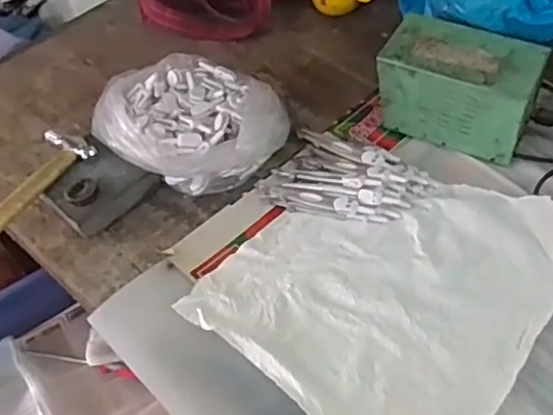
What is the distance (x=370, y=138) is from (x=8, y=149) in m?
0.408

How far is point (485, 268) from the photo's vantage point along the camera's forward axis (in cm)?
55.9

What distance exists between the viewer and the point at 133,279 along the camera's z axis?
59.2 centimetres

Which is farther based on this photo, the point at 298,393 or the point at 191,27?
the point at 191,27

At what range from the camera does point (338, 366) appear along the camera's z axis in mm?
514

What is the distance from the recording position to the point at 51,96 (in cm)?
78.1

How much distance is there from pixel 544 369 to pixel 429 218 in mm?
176

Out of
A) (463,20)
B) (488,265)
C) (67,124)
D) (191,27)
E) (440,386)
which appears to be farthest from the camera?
(191,27)

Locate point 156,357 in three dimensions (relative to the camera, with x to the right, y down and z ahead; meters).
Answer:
(-0.101, 0.128, 0.538)

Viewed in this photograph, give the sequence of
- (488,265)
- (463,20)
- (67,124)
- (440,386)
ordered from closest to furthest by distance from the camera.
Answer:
(440,386), (488,265), (463,20), (67,124)

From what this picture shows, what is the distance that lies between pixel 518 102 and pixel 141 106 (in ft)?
1.266

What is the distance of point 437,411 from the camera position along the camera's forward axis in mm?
481

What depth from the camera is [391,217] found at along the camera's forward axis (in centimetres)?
60.3

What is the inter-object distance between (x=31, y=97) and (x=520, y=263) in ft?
1.954

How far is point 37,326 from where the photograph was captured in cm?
75.4

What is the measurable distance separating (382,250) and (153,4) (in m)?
0.466

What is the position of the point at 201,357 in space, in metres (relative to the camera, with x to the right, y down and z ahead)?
(-0.063, 0.127, 0.532)

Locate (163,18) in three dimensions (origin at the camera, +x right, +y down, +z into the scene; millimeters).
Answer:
(-143, -243, 823)

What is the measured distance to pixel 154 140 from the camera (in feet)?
2.091

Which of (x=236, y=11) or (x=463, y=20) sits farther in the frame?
(x=236, y=11)

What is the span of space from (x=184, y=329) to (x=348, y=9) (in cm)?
48.0

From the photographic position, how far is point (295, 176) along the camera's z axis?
0.650 m

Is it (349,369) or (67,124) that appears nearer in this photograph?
(349,369)
